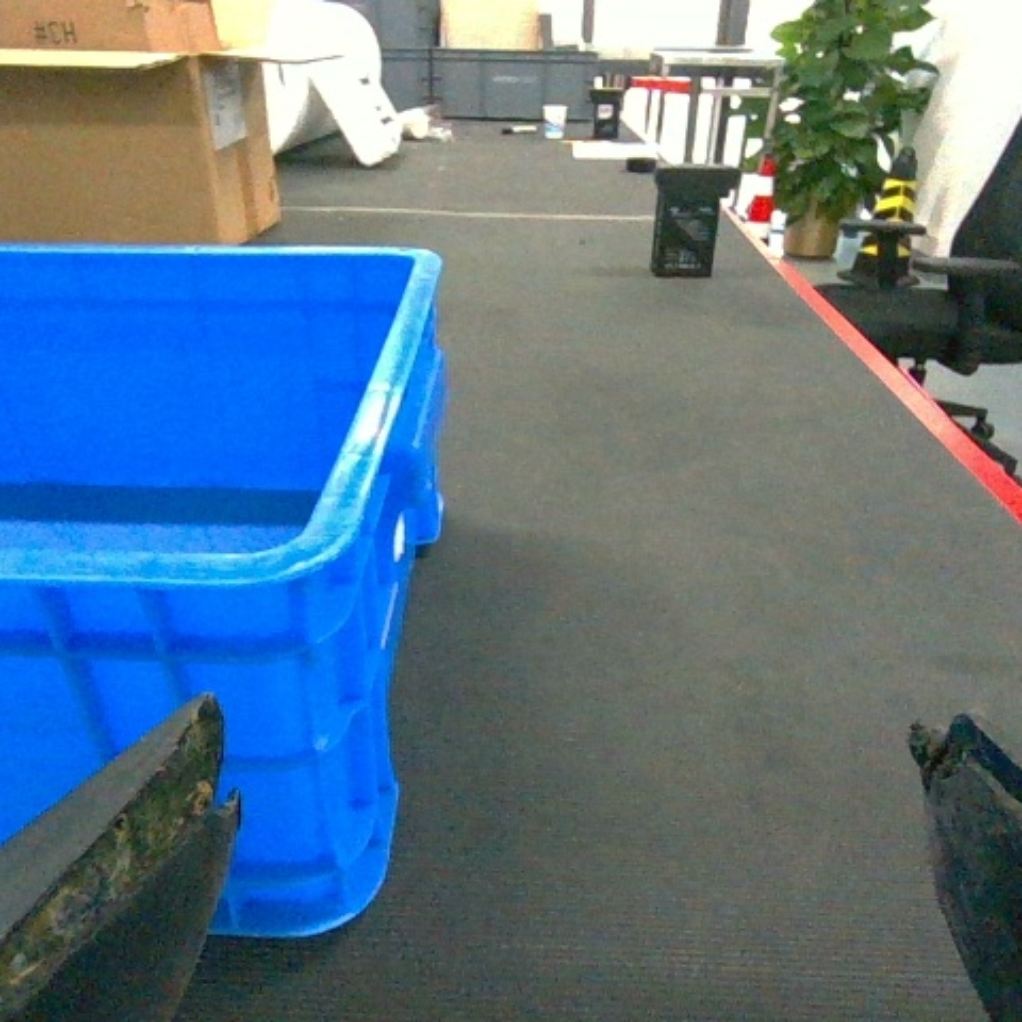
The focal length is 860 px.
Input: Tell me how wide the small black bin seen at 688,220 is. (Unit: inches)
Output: 3.2 in.
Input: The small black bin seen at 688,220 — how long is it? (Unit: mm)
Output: 133 mm.
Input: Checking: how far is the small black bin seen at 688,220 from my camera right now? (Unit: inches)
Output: 42.3 in.
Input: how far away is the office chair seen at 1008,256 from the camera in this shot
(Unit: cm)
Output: 211.7 cm.
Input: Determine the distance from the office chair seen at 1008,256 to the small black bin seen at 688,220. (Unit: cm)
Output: 150.4 cm.
